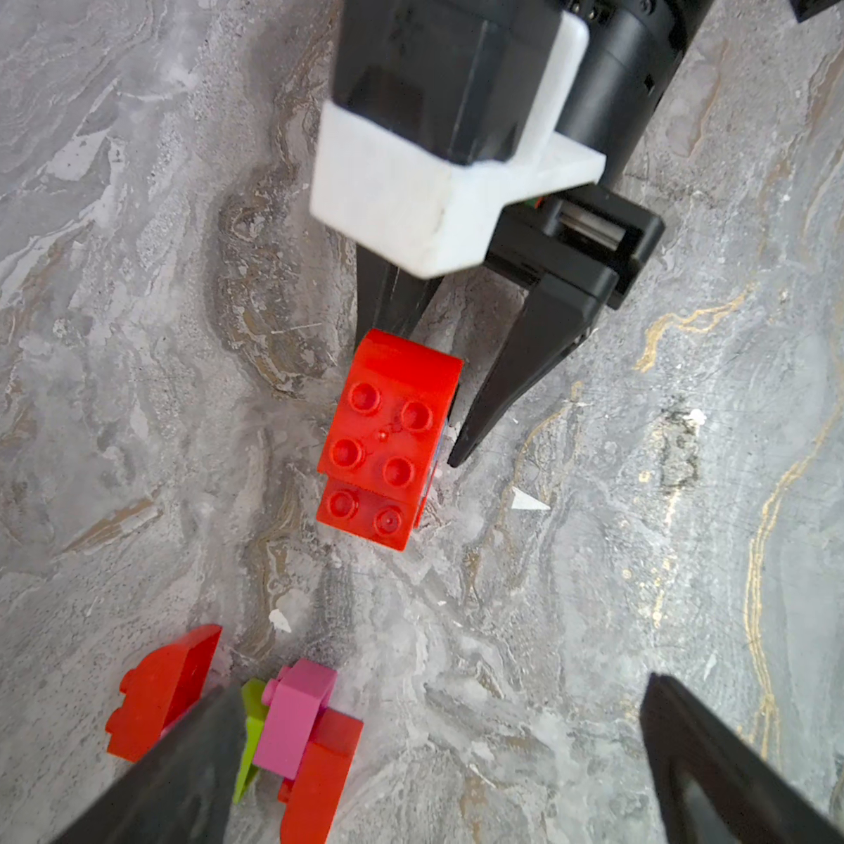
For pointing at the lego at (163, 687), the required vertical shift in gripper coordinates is down.
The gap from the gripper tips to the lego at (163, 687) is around 16.3 centimeters.
